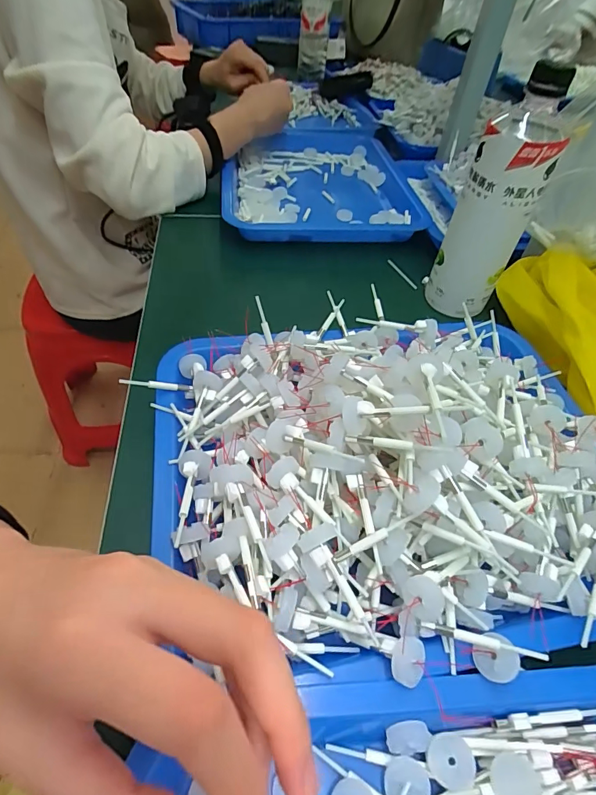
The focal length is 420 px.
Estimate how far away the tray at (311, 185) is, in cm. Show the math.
Endpoints: (220, 211), (426, 212)
Actual size ≈ 31.3 cm
Size in the image = √((426 - 220)² + (212 - 211)²) = 206 px
Depth = focal length · actual size / size in the image = 420 · 31.3 / 206 = 63.8 cm
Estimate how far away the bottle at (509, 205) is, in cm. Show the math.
Endpoints: (561, 66), (439, 312)
Actual size ≈ 25.7 cm
Size in the image = √((561 - 439)² + (312 - 66)²) = 275 px
Depth = focal length · actual size / size in the image = 420 · 25.7 / 275 = 39.3 cm
